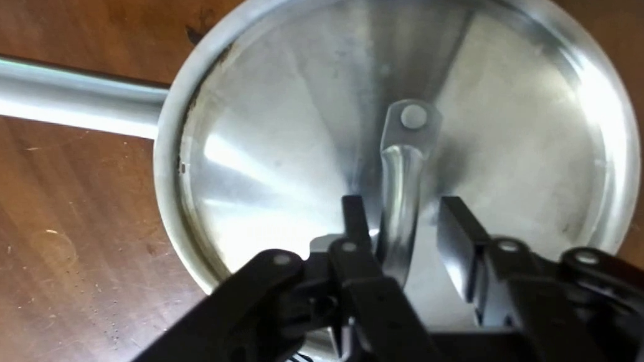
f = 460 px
> Locate a silver pot lid with one point.
(510, 98)
> Work out whether the point at (287, 306) or the point at (372, 151) is the more distant one.
The point at (372, 151)
> Is it more than 8 centimetres from the camera to the point at (272, 163)? (Y/N)
Y
